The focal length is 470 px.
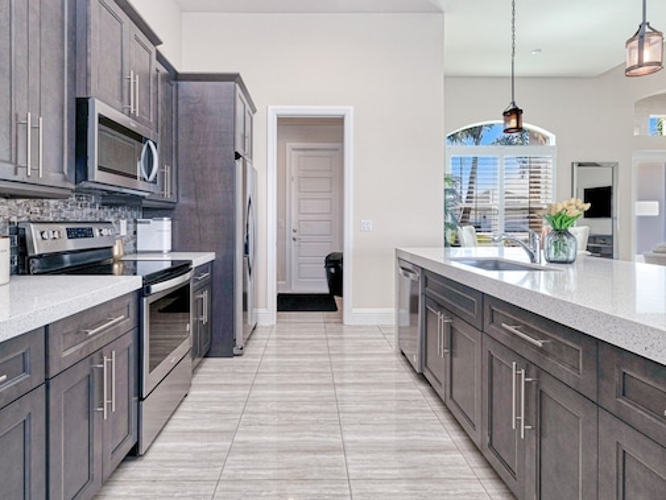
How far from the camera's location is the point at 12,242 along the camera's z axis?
2098 millimetres

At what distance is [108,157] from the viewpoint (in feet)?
7.55

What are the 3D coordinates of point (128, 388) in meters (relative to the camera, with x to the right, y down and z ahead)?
(-0.87, 0.59, 1.94)

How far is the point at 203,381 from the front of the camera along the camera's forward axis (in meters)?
3.17

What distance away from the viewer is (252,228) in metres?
4.20

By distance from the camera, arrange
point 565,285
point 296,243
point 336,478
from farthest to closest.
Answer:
point 296,243 → point 336,478 → point 565,285

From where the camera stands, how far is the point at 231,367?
351 centimetres

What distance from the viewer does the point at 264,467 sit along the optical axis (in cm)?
203

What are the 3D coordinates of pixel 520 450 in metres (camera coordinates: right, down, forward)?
(0.65, 0.70, 1.65)

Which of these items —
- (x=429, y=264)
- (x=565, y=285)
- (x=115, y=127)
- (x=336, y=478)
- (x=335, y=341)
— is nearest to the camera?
(x=565, y=285)

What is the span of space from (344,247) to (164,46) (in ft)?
8.68

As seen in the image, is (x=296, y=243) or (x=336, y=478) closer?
(x=336, y=478)

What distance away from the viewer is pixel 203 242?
3837mm

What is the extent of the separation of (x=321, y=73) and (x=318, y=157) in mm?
2568

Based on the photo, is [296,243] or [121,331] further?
[296,243]

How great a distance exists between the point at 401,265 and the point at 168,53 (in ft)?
9.85

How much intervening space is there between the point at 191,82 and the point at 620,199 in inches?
269

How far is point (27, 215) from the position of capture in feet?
7.39

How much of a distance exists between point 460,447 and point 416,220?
10.2 feet

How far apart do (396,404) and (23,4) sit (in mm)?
2639

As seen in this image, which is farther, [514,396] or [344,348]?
[344,348]

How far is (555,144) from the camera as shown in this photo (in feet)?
24.4

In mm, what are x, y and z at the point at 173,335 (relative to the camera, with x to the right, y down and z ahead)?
(-881, 472, 2538)
